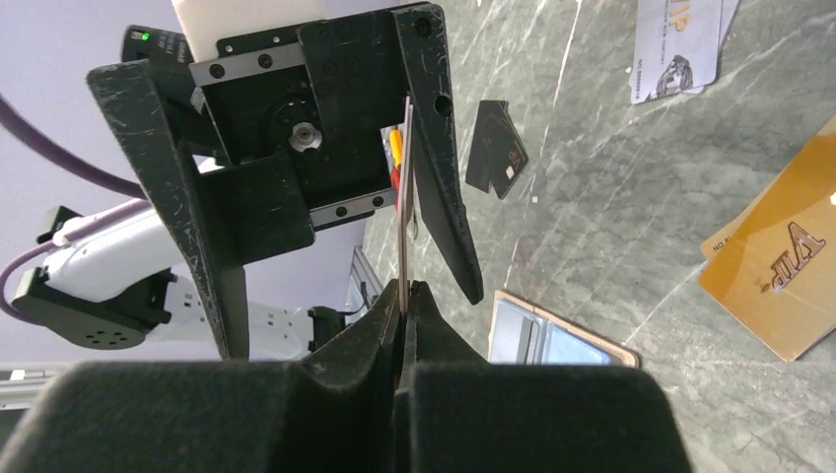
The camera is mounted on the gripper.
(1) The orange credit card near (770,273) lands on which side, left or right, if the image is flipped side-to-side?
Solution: left
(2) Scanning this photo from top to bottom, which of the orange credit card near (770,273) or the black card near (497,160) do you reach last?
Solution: the orange credit card
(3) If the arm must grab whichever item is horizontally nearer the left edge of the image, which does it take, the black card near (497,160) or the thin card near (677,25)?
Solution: the black card
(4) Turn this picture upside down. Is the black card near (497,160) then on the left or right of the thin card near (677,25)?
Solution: right
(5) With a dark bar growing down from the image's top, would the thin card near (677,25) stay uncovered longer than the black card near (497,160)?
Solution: no
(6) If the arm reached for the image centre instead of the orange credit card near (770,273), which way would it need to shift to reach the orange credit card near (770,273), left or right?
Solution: right
